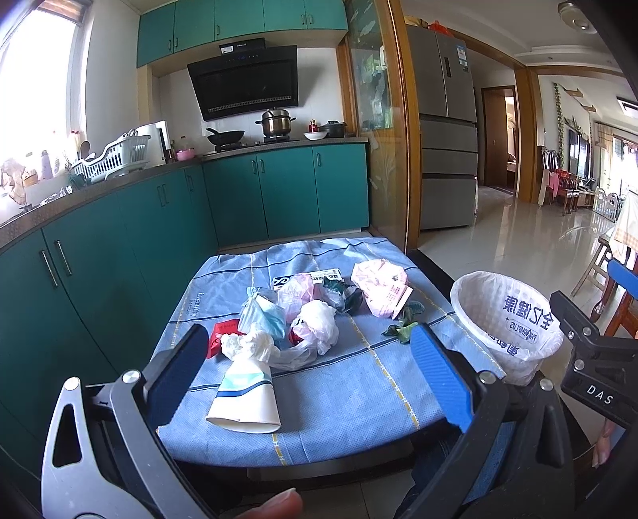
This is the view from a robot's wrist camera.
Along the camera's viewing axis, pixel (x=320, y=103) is 202.7 cm out.
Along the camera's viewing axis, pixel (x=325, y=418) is 24.2 cm out.
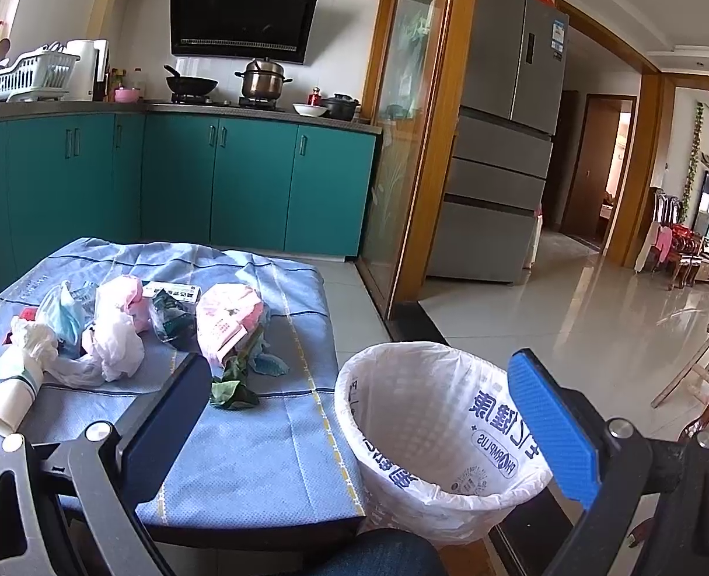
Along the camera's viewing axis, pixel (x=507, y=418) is 46.5 cm out.
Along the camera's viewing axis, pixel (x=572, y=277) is 264.9 cm out.
